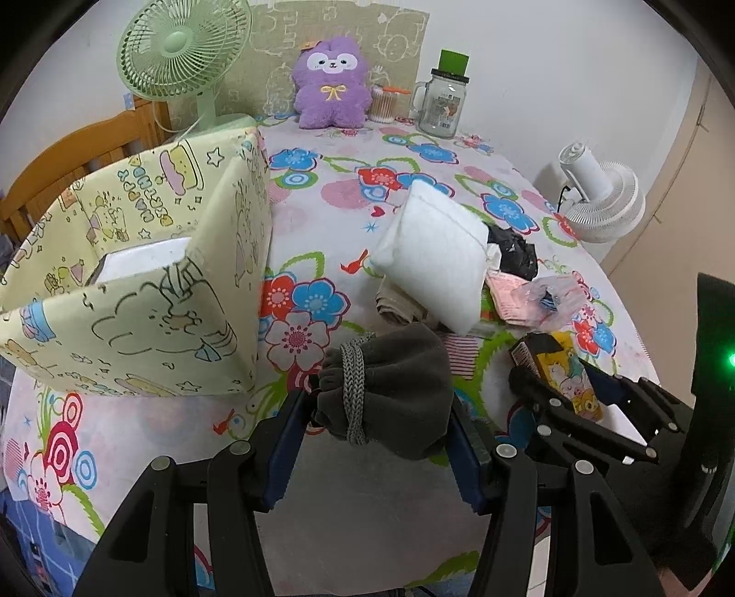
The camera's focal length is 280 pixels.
grip width for the dark grey fleece drawstring pouch: 5.0 centimeters
depth of the dark grey fleece drawstring pouch: 10.0 centimeters
